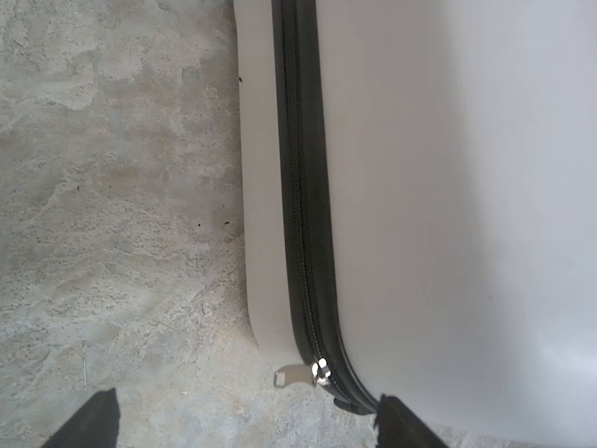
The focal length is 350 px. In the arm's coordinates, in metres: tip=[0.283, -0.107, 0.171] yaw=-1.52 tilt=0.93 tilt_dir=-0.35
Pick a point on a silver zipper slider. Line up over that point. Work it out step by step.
Silver zipper slider: at (314, 375)
Going straight down, the gripper lands at: (128, 374)
Offset right in the picture: about 0.071 m
Offset up in the picture: about 0.001 m
Picture right, in the arm's axes = (cos(yaw), sin(yaw)) = (cos(-1.52), sin(-1.52)) = (0.051, -0.999)
Picture up, in the arm's axes = (-sin(yaw), cos(yaw)) = (0.999, 0.051)
Move = offset right * picture right + offset up * picture up = 0.071 * (0.051, -0.999) + 0.001 * (0.999, 0.051) = (0.005, -0.071) m
Target = tip + move = (0.283, -0.107) + (0.005, -0.071) = (0.288, -0.178) m
Distance to move = sqrt(0.005^2 + (-0.071)^2) = 0.071 m
Lined up to begin with (within 0.02 m)? 0.071 >= 0.02, so no
